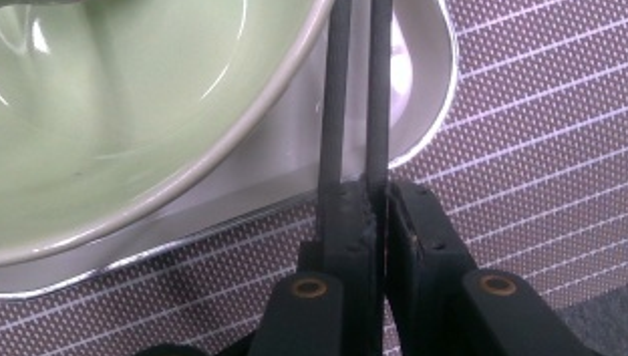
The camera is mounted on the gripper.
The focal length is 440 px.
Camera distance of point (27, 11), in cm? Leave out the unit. 11.9
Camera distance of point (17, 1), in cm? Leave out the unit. 10.1
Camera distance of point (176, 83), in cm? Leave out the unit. 12.0
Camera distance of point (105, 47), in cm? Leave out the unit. 12.0
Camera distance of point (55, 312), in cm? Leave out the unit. 13.3
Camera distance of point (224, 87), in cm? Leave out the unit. 11.8
